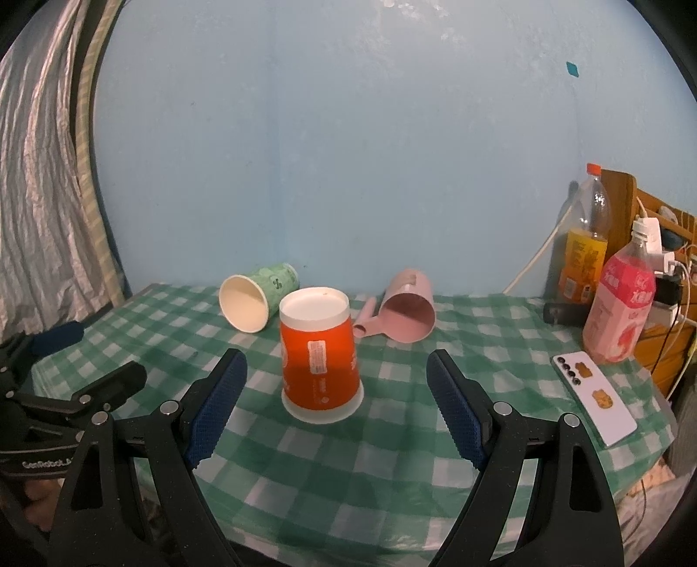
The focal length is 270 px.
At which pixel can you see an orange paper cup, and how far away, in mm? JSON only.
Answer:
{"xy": [320, 356], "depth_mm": 206}

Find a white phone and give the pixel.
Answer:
(595, 399)

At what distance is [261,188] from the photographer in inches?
17.34

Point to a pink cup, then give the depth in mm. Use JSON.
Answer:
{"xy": [407, 310], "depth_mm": 383}

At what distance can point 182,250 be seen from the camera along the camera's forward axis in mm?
521

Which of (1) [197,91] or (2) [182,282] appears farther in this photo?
(2) [182,282]

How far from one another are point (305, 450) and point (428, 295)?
9.03 inches

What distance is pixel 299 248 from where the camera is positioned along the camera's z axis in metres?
0.474

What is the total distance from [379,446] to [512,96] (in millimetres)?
521

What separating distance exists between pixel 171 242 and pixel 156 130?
0.861 feet

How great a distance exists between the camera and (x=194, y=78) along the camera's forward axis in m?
0.361

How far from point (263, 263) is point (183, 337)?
0.208 metres

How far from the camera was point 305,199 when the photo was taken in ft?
1.433

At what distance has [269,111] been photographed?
0.381 meters

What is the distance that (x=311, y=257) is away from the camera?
477 mm

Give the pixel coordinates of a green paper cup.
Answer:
[257,301]

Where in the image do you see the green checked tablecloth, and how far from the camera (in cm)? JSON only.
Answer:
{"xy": [392, 458], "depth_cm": 18.9}

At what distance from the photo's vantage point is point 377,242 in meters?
0.446

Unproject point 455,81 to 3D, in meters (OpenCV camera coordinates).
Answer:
(0.183, -0.320, 0.308)

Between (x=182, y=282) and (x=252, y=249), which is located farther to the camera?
(x=182, y=282)

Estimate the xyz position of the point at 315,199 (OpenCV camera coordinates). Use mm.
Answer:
(-40, -142, 434)
